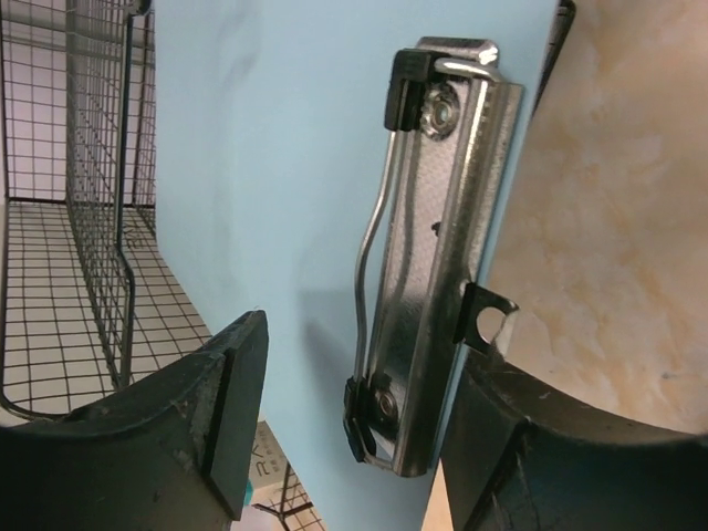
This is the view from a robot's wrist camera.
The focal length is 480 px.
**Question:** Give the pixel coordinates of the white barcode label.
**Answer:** not found

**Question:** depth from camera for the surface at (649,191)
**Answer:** 22.4 cm

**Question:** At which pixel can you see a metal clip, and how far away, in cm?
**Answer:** (430,253), 10.2 cm

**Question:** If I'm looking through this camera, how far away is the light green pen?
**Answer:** not in this picture

